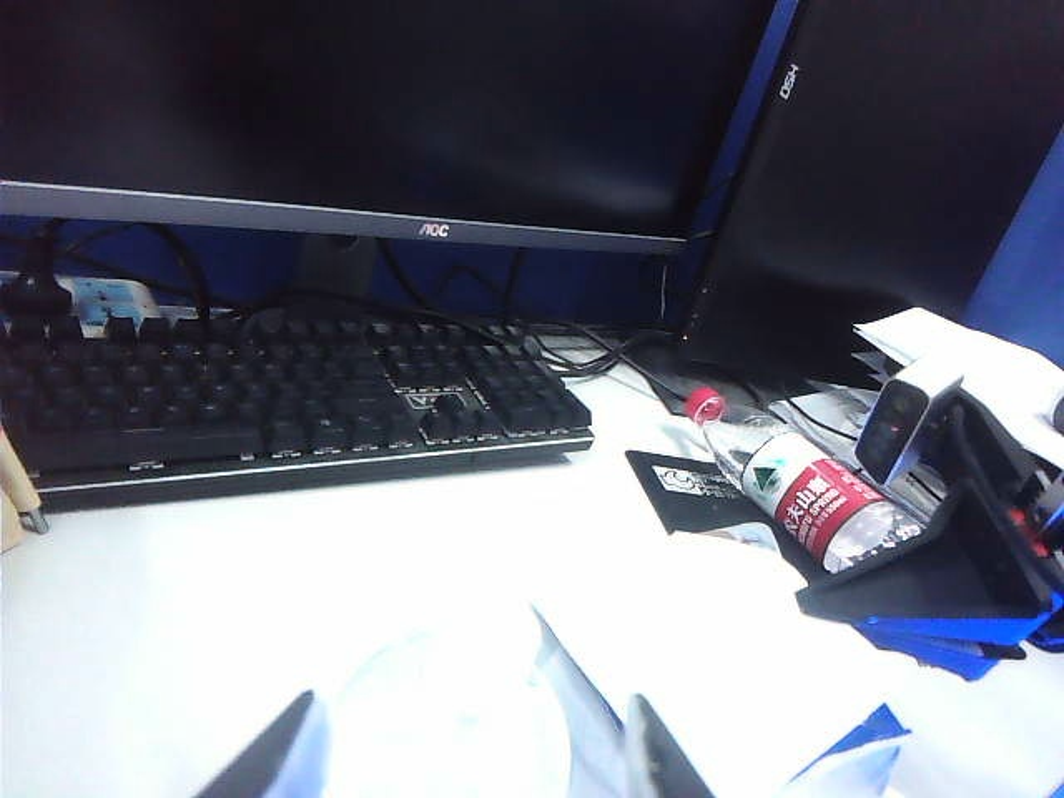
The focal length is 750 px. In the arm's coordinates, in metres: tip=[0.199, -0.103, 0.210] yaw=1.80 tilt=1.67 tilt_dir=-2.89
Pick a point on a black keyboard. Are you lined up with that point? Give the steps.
Black keyboard: at (283, 401)
Going straight down, the gripper lands: below the image
Gap right in the image ≈ -0.121 m
Gap up in the image ≈ 0.344 m
Image right, in the arm's axes = (cos(yaw), sin(yaw)) = (cos(1.80), sin(1.80)) = (-0.227, 0.974)
Image up, in the arm's axes = (-sin(yaw), cos(yaw)) = (-0.974, -0.227)
Move = gap right * image right + gap up * image up = -0.121 * (-0.227, 0.974) + 0.344 * (-0.974, -0.227) = (-0.308, -0.196) m
Goal = tip + move = (0.199, -0.103) + (-0.308, -0.196) = (-0.109, -0.299) m
Length of the move = sqrt((-0.308)^2 + (-0.196)^2) = 0.365 m
Lined up (within 0.02 m)? 0.365 >= 0.02, so no
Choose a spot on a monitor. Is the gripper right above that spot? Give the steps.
Monitor: at (366, 118)
Going straight down, the gripper lands: below the image
Gap right in the image ≈ -0.111 m
Gap up in the image ≈ 0.411 m
Image right, in the arm's axes = (cos(yaw), sin(yaw)) = (cos(1.80), sin(1.80)) = (-0.227, 0.974)
Image up, in the arm's axes = (-sin(yaw), cos(yaw)) = (-0.974, -0.227)
Move = gap right * image right + gap up * image up = -0.111 * (-0.227, 0.974) + 0.411 * (-0.974, -0.227) = (-0.375, -0.201) m
Goal = tip + move = (0.199, -0.103) + (-0.375, -0.201) = (-0.176, -0.304) m
Length of the move = sqrt((-0.375)^2 + (-0.201)^2) = 0.425 m
Lined up (within 0.02 m)? 0.425 >= 0.02, so no
